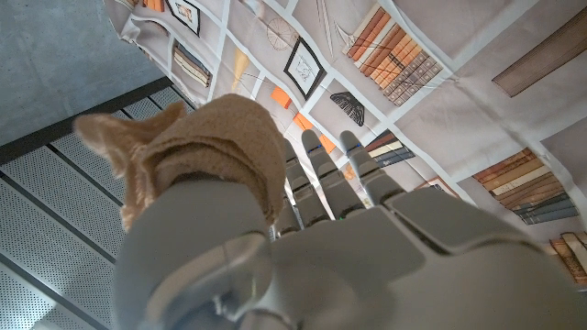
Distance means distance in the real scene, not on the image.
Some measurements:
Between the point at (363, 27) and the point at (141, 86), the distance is 161.2 cm.
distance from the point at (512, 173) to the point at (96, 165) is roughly 171.5 cm
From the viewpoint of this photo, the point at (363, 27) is 43.4 cm away.
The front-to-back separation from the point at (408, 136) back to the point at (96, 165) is 63.8 cm.
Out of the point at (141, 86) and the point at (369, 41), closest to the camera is the point at (369, 41).
